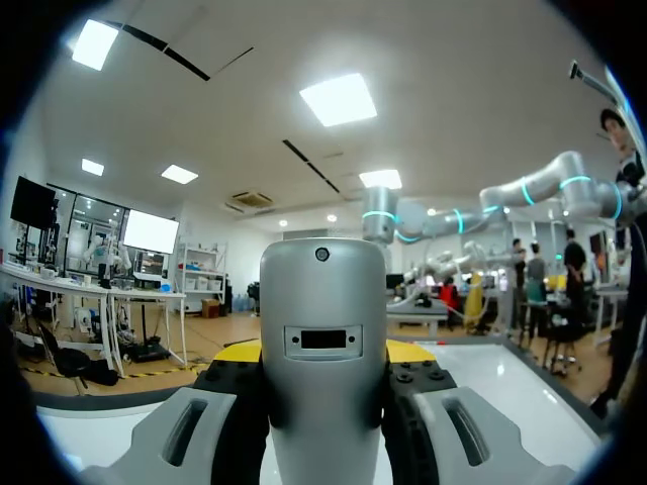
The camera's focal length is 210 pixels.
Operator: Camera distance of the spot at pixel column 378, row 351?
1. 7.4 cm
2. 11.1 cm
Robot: 1
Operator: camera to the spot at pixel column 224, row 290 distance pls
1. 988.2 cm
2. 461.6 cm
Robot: 2
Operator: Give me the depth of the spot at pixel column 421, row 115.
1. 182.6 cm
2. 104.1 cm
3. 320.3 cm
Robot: 1
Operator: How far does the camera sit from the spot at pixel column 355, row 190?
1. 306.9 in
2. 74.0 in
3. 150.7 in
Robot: 3
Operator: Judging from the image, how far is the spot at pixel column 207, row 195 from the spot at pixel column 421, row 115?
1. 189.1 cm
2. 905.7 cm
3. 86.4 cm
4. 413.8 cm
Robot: 4
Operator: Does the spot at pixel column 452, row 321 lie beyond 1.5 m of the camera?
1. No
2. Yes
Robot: 2
